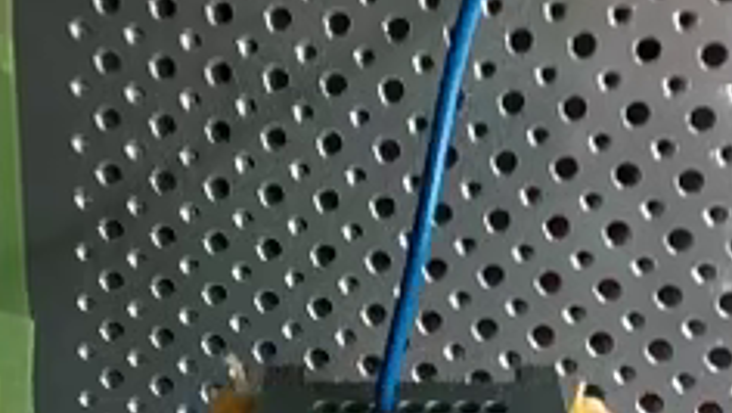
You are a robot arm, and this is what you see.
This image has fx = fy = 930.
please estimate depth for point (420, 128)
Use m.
It's 0.322 metres away.
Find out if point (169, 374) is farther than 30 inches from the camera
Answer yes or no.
no
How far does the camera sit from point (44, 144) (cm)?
I'd estimate 34.5 centimetres.
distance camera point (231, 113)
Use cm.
I'd say 32.9 centimetres.
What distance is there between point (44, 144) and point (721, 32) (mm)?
Best guess: 233 millimetres.
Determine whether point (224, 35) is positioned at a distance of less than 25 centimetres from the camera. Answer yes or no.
no
